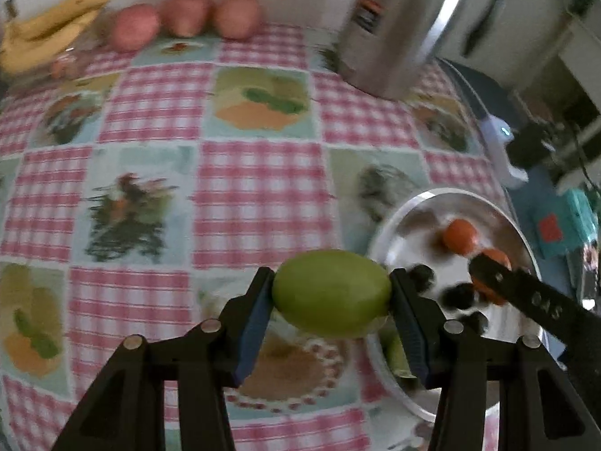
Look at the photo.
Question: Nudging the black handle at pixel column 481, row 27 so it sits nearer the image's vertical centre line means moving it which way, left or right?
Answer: left

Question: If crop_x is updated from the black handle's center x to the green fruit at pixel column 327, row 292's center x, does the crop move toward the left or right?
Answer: left

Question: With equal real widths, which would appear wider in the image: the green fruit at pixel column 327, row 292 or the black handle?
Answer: the green fruit

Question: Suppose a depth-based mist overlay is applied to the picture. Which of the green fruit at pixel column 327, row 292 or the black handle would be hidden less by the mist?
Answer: the green fruit

